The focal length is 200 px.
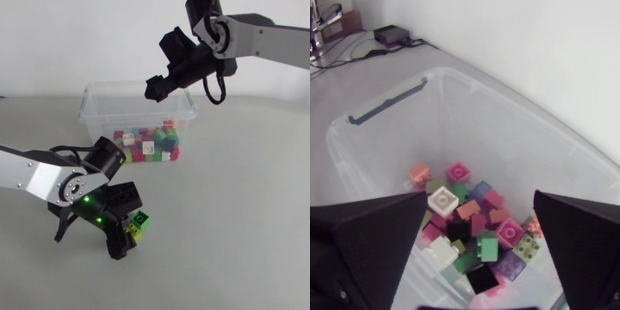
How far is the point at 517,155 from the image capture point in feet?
0.781

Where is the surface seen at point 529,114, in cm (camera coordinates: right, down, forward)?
(6.8, -4.3, 19.9)

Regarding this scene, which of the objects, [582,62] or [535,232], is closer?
[535,232]

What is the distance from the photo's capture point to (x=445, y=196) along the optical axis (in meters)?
0.259

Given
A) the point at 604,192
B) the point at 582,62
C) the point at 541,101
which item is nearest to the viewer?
the point at 604,192

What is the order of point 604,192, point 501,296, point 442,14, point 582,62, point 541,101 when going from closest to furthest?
point 604,192 → point 501,296 → point 582,62 → point 541,101 → point 442,14

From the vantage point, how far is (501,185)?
29.9 cm

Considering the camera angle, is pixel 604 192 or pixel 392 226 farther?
pixel 604 192

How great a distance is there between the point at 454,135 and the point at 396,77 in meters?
0.398

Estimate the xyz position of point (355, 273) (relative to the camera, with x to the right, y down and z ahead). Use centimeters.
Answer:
(-3.5, 3.6, 4.5)

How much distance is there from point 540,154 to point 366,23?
6.212 ft

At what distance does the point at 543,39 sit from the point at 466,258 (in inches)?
18.39

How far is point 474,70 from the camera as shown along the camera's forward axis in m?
0.600

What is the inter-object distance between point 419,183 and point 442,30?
1.967 feet

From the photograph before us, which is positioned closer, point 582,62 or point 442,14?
point 582,62

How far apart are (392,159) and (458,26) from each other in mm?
521

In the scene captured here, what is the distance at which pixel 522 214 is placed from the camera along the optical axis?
0.292m

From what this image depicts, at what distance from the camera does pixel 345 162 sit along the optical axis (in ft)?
0.529

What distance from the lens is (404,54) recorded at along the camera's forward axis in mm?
693

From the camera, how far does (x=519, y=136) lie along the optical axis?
8.60 inches

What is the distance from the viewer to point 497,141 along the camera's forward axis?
0.250 m

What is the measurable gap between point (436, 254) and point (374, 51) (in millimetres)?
837

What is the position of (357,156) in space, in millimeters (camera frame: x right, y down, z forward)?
(-143, 3, 232)
